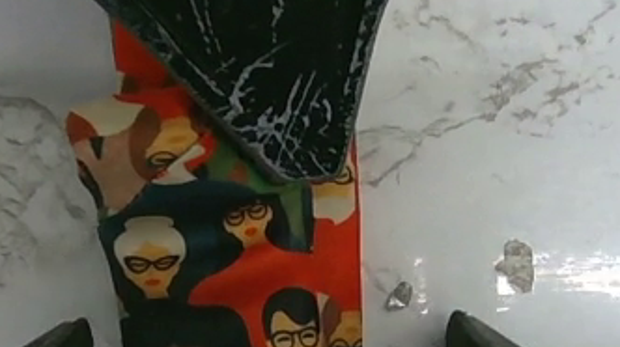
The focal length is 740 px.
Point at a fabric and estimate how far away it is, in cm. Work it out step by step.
Location: (234, 267)
Edges: (116, 293), (358, 274)
Size in pixels = sqrt((358 - 116)**2 + (293 - 274)**2) = 243 px
Physical size ~ 4.6 cm
Distance = focal length * physical size / size in pixels = 740 * 4.6 / 243 = 14.0 cm
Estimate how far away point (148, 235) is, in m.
0.127
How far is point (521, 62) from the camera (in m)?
0.144
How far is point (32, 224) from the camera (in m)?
0.156
